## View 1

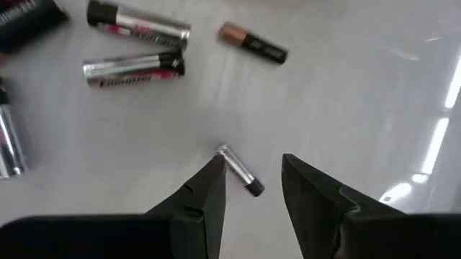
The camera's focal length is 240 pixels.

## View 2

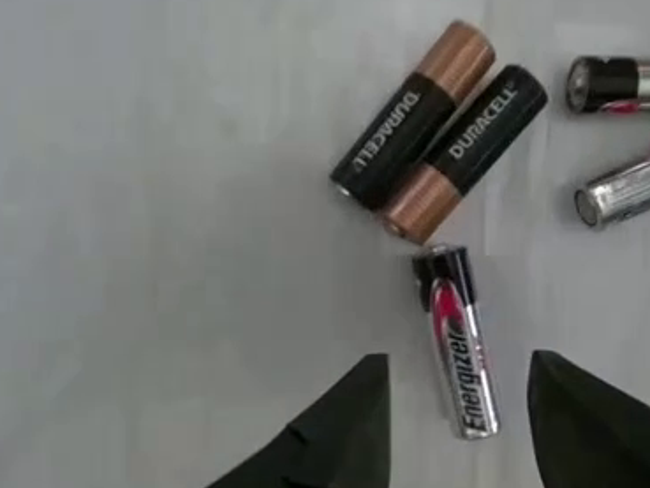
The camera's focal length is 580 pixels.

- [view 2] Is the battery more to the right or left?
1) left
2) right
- 2
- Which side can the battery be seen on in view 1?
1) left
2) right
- 1
